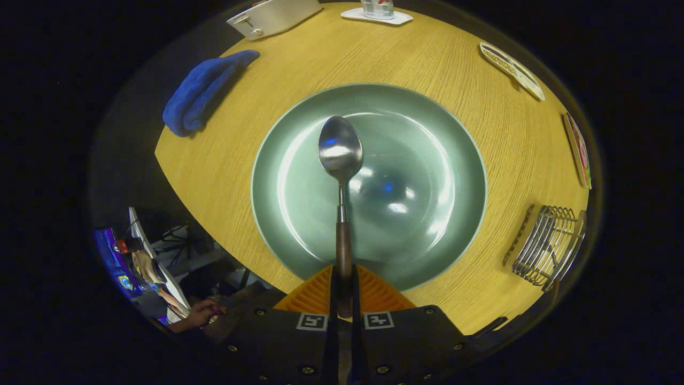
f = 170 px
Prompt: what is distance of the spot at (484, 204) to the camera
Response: 10.6 centimeters

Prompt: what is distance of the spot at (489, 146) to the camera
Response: 12.8 centimeters

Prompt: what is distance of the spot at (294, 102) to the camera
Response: 15.9 centimeters

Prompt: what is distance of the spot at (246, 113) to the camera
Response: 16.9 centimeters

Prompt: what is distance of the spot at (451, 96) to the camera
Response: 13.0 centimeters

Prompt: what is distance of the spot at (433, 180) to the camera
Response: 13.2 centimeters

